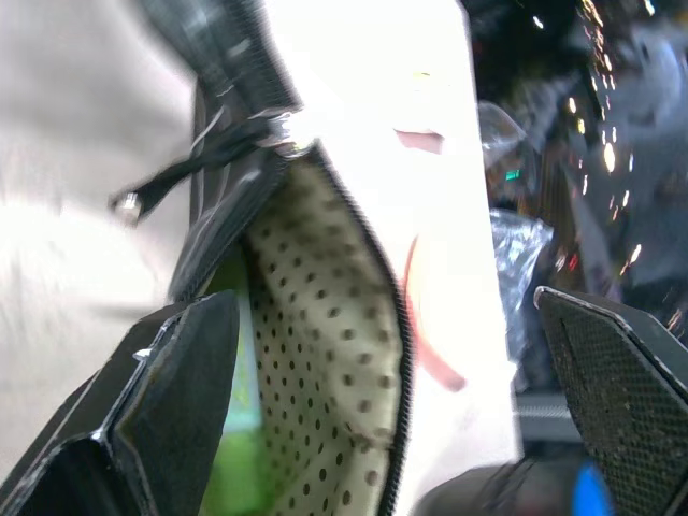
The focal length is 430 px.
From the viewpoint of this photo, the point at column 300, row 474 is 0.13 metres away.
Of the point at column 55, row 82 and the point at column 199, row 485, the camera is farther from the point at column 55, row 82.
In this photo, of the point at column 47, row 44 and the point at column 198, row 411, the more distant one is the point at column 47, row 44.
The camera sees the point at column 47, row 363 at a depth of 0.16 metres.
The point at column 62, row 95 appears at a camera distance of 0.18 metres.
Taking depth into account, the point at column 47, row 44 and the point at column 199, row 485 are 0.20 metres apart.
